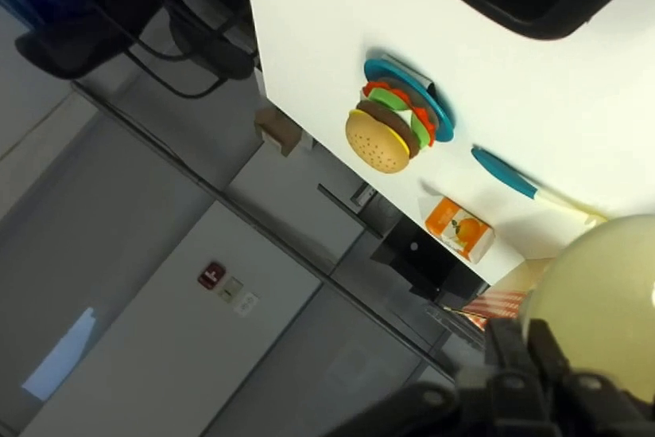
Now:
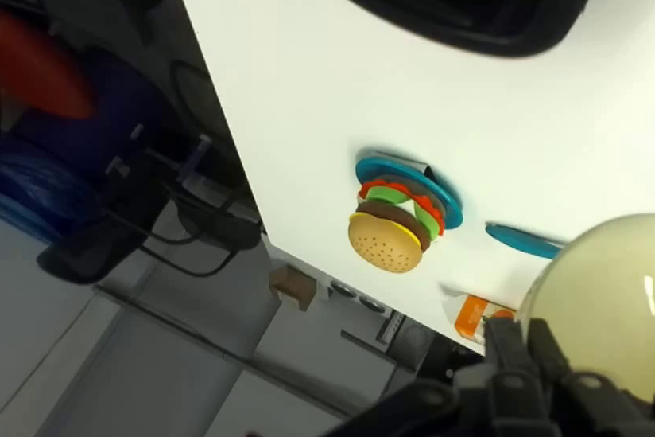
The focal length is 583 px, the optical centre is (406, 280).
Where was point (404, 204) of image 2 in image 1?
[402, 113]
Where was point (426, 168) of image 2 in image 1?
[430, 84]
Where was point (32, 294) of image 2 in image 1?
[6, 77]
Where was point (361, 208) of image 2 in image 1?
[362, 105]
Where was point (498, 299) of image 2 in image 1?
[470, 207]
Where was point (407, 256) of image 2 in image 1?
[395, 161]
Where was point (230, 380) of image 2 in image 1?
[201, 208]
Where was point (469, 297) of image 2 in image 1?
[444, 199]
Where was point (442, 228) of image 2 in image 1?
[432, 140]
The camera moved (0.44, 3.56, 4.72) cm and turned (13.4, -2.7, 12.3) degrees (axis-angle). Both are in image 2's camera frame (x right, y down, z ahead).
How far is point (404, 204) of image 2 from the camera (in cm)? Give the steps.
In image 1: (402, 113)
Lens distortion: small
Without the rotation = (402, 113) rotated by (-13.4, 2.7, -12.3) degrees = (409, 254)
Parallax in y = 254 - 204 = 50 px
Pixels from centre = 254 - 280 = -26 px
Depth = (focal length * move down - pixels from centre * move ahead) / parallax = (583 * 3.56 - (-26) * 4.72) / 50 = (2075.48 - (-122.72)) / 50 = 2198.2 / 50 = 44.0 cm
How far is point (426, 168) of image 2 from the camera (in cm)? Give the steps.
In image 1: (430, 84)
Lens distortion: small
Without the rotation = (430, 84) rotated by (-13.4, 2.7, -12.3) degrees = (429, 223)
Parallax in y = 223 - 168 = 55 px
Pixels from centre = 223 - 280 = -57 px
Depth = (focal length * move down - pixels from centre * move ahead) / parallax = (583 * 3.56 - (-57) * 4.72) / 55 = (2075.48 - (-269.04)) / 55 = 2344.52 / 55 = 42.6 cm
